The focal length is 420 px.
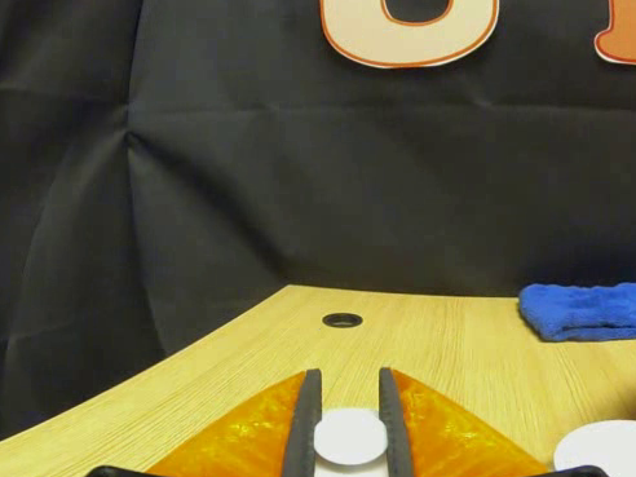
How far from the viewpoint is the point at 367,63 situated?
564mm

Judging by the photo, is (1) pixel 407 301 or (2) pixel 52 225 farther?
(1) pixel 407 301

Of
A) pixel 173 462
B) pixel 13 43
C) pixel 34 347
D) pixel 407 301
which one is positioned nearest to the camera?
pixel 173 462

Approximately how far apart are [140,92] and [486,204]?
23.95 inches

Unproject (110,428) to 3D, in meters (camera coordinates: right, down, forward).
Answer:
(-0.165, 0.174, 0.267)

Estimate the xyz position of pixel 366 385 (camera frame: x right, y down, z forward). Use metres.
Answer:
(0.046, 0.168, 0.387)

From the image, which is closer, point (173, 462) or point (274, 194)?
point (173, 462)

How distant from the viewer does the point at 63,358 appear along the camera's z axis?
1.715ft

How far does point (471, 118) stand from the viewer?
1.763 ft

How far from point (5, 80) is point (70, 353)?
0.46m

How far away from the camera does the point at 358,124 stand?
596mm

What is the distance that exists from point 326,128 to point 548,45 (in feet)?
1.20

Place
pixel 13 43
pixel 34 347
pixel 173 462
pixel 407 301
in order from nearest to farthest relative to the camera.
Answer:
pixel 173 462 < pixel 13 43 < pixel 34 347 < pixel 407 301

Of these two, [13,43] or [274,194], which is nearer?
[13,43]

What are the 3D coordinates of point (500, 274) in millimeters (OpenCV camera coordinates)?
(282, 69, 597)

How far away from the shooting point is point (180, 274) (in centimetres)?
71.6

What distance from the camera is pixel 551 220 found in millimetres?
541

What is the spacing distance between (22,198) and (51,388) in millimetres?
316

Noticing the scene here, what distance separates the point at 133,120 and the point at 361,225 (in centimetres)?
43.9

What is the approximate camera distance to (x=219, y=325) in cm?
74.3

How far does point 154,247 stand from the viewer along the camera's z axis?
699mm

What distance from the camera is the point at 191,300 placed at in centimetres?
73.0

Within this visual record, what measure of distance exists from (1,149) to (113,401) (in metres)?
0.38
